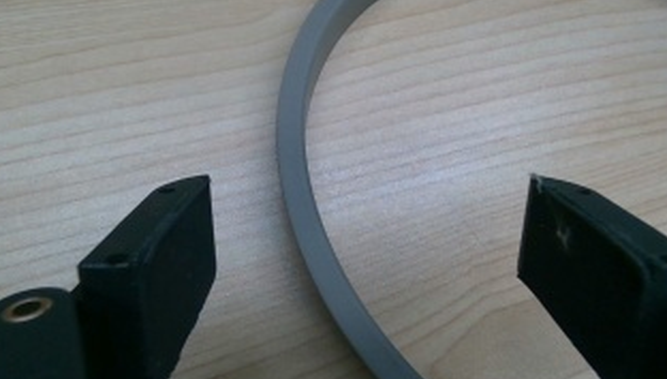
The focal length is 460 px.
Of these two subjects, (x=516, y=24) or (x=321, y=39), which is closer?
(x=321, y=39)

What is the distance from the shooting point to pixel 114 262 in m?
0.07

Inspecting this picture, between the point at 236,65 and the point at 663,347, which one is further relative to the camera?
the point at 236,65

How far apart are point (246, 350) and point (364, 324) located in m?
0.03

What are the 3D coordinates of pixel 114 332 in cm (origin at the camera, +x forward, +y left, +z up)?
(6.7, 3.2, -2.1)

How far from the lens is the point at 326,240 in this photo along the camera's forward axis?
0.383 ft

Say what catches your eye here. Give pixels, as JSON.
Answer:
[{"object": "grey ring", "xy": [319, 245]}]

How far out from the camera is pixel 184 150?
0.14 meters

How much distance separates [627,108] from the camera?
0.17m

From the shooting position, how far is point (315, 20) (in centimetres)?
14.8

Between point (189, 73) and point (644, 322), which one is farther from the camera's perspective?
point (189, 73)

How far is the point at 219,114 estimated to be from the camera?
146 mm

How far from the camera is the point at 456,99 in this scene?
0.520 feet

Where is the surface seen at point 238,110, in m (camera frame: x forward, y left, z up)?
(0.148, 0.031, 0.025)

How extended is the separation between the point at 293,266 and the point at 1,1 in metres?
0.14

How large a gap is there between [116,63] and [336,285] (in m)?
0.10

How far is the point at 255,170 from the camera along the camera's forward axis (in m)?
0.14

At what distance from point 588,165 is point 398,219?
0.07 meters
